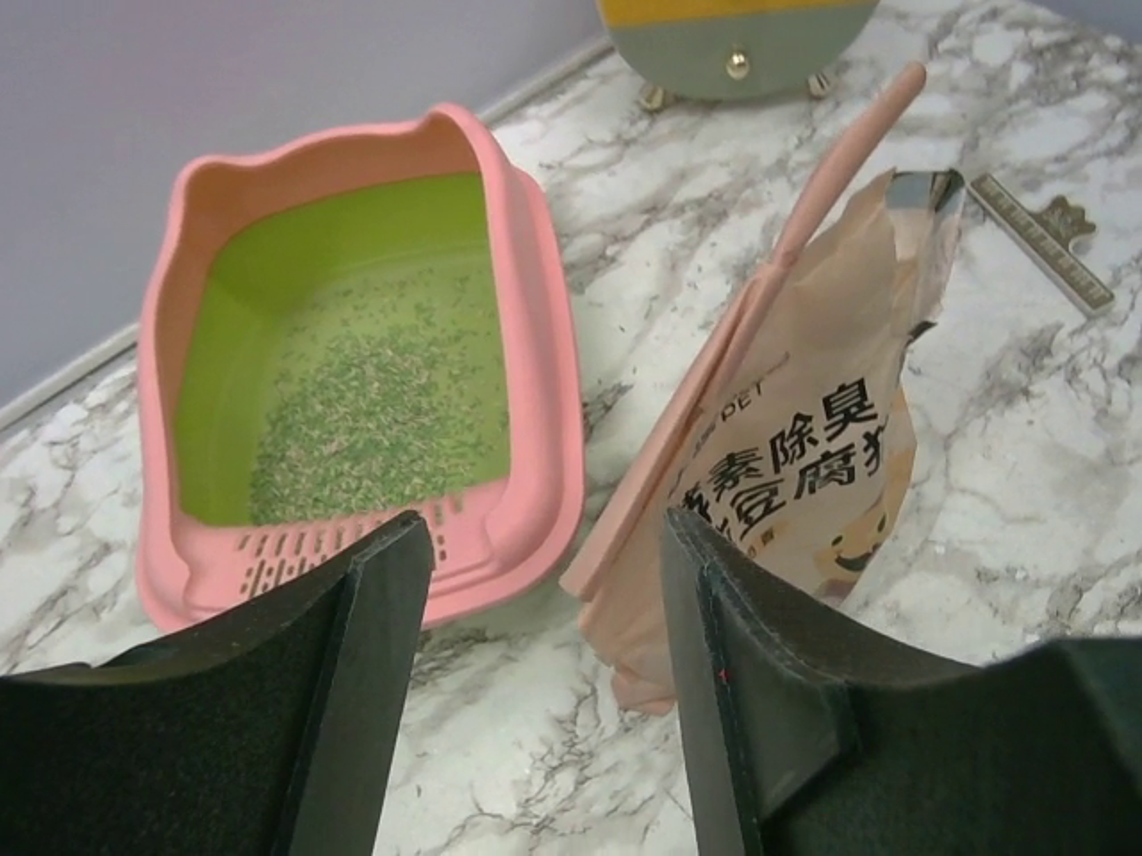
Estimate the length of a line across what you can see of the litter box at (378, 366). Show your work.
Physical span ~ 27.0 cm
Edge pixels: (139, 371), (578, 362)
Span in pixels = sqrt((578 - 139)**2 + (371 - 362)**2) = 439 px
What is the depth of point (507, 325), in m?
0.405
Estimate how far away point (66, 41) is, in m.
0.483
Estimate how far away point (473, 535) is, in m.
0.381
